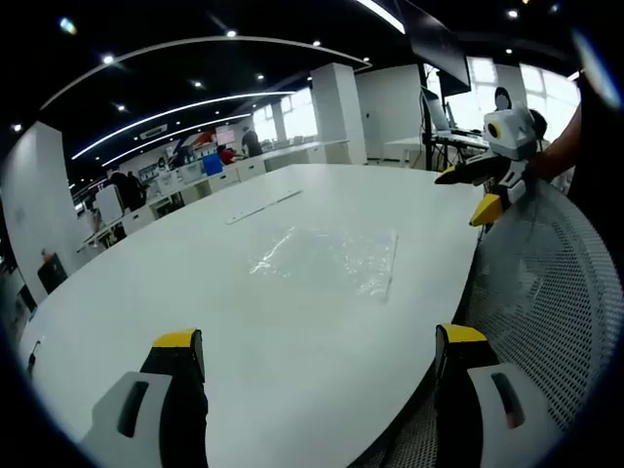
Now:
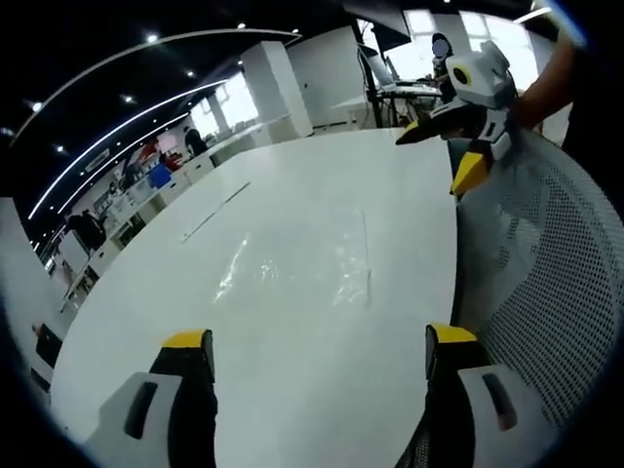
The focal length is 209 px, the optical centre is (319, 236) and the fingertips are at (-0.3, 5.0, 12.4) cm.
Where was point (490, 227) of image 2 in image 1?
[499, 258]
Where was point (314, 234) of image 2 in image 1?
[348, 245]
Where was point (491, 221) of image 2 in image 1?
[501, 253]
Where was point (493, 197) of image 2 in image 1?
[506, 234]
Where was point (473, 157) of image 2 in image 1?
[491, 197]
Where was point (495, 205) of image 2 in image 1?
[507, 240]
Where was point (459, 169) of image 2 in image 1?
[479, 206]
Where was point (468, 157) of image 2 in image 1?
[487, 197]
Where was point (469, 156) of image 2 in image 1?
[488, 196]
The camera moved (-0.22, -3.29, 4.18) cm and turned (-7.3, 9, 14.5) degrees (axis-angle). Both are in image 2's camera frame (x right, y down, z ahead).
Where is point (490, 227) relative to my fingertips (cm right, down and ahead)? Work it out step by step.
Match in image 1: (499, 258)
Lens distortion: too large to triangulate
Depth by eye ≈ 19.2 cm
Right of the camera ≈ 21.1 cm
Down from the camera ≈ -1.1 cm
From the fingertips = (right, down, depth) - fingertips = (21.1, -1.1, 19.2) - (-0.3, 5.0, 12.4) = (21.4, -6.1, 6.8) cm
Is that point where the fingertips would close? no
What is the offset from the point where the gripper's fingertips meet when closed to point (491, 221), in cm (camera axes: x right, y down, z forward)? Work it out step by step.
Match in image 1: (501, 253)
Lens distortion: too large to triangulate
Depth by eye ≈ 19.2 cm
Right of the camera ≈ 21.3 cm
Down from the camera ≈ -1.8 cm
From the fingertips = (right, down, depth) - fingertips = (21.3, -1.8, 19.2) - (-0.3, 5.0, 12.4) = (21.6, -6.8, 6.8) cm
Is that point where the fingertips would close? no
